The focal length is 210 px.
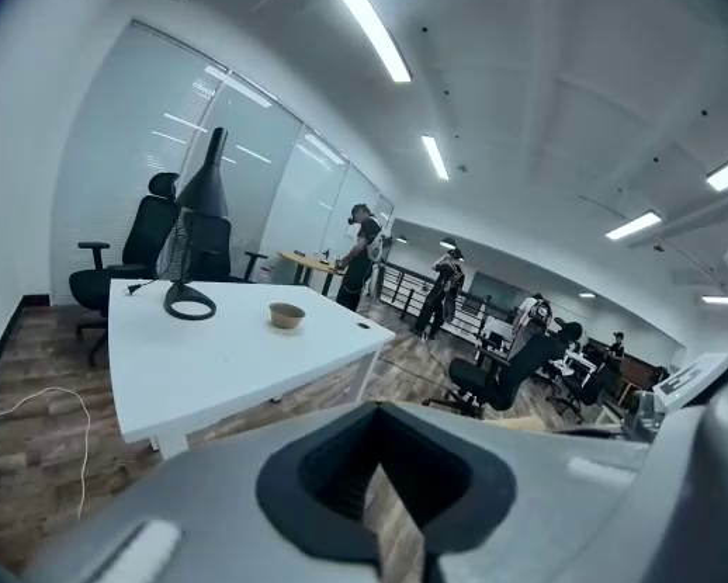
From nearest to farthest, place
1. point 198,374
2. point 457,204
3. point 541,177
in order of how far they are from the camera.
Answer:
point 198,374, point 541,177, point 457,204

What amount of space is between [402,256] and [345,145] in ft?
9.456

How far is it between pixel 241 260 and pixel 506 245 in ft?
15.150

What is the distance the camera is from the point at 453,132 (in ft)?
9.691

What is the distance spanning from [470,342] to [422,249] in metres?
2.386

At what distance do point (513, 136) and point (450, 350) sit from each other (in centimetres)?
366.8

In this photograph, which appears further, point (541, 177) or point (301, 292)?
point (541, 177)

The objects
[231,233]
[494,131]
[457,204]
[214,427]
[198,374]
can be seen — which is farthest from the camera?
[457,204]

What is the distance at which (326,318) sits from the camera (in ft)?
2.714

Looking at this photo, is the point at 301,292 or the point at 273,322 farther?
the point at 301,292

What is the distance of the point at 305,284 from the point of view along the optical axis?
2942 millimetres

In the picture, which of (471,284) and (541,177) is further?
(471,284)

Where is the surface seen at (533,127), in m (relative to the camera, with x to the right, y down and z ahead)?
(2.438, -2.450, 2.135)

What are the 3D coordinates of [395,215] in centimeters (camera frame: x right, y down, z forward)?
(74.6, -182.5, 490.9)

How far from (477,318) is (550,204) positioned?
111.41 inches

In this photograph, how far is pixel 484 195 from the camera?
3921 mm

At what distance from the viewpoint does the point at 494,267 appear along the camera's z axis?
14.000 feet

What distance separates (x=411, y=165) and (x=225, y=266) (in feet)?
12.936

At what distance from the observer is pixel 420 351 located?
2.895 metres

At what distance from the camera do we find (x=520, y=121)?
215.7 cm

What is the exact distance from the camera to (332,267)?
8.575 feet

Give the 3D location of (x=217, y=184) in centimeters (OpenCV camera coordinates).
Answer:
(-37.2, -27.1, 45.2)

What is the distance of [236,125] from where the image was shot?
165.6cm
